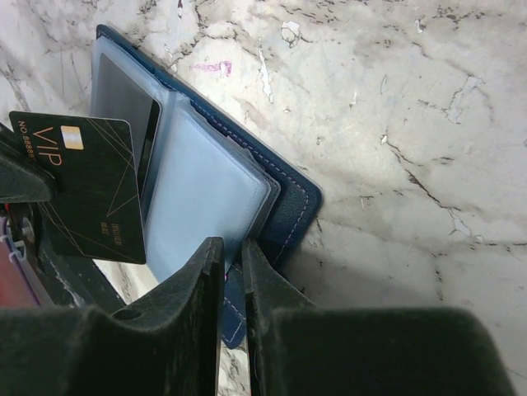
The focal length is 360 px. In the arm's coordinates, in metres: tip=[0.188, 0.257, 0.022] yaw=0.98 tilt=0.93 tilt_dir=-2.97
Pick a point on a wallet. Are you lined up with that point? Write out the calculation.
Wallet: pixel (252, 187)
Spot straight below the gripper: (251, 238)
Offset right in the image ≈ 0.011 m
Offset up in the image ≈ 0.027 m
Image right, in the arm's axes = (cos(yaw), sin(yaw)) = (cos(0.98), sin(0.98)) = (0.557, 0.830)
Image up, in the arm's axes = (-sin(yaw), cos(yaw)) = (-0.830, 0.557)
Move = offset right × image right + offset up × image up = 0.011 × (0.557, 0.830) + 0.027 × (-0.830, 0.557) = (-0.016, 0.024) m
Goal = tip + move = (0.188, 0.257) + (-0.016, 0.024) = (0.172, 0.281) m
Distance to move = √((-0.016)² + 0.024²) = 0.029 m
Lined up (within 0.02 m)? 0.029 ≥ 0.02, so no
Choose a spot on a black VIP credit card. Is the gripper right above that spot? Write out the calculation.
Black VIP credit card: pixel (80, 146)
Spot straight below the gripper: (251, 238)
Offset right in the image ≈ -0.067 m
Offset up in the image ≈ 0.039 m
Image right, in the arm's axes = (cos(yaw), sin(yaw)) = (cos(0.98), sin(0.98)) = (0.557, 0.830)
Image up, in the arm's axes = (-sin(yaw), cos(yaw)) = (-0.830, 0.557)
Move = offset right × image right + offset up × image up = -0.067 × (0.557, 0.830) + 0.039 × (-0.830, 0.557) = (-0.070, -0.034) m
Goal = tip + move = (0.188, 0.257) + (-0.070, -0.034) = (0.118, 0.223) m
Distance to move = √((-0.070)² + (-0.034)²) = 0.078 m
Lined up (within 0.02 m)? 0.078 ≥ 0.02, so no
